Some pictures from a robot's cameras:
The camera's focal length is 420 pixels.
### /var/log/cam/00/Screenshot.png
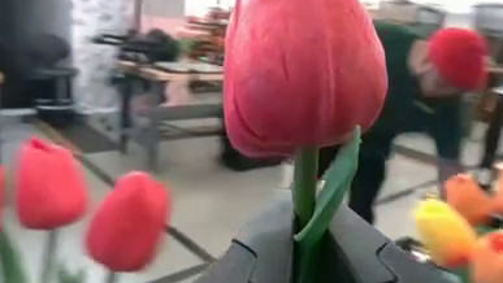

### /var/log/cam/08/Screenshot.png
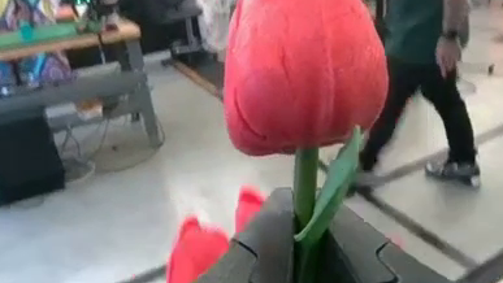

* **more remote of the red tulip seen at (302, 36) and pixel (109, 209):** pixel (109, 209)
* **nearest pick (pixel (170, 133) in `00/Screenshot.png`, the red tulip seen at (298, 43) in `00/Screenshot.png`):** red tulip seen at (298, 43) in `00/Screenshot.png`
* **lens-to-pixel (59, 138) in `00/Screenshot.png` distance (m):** 4.4
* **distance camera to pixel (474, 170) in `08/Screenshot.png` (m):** 2.3
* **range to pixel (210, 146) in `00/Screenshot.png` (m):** 4.6
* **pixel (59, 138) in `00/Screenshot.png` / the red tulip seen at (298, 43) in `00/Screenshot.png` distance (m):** 4.7
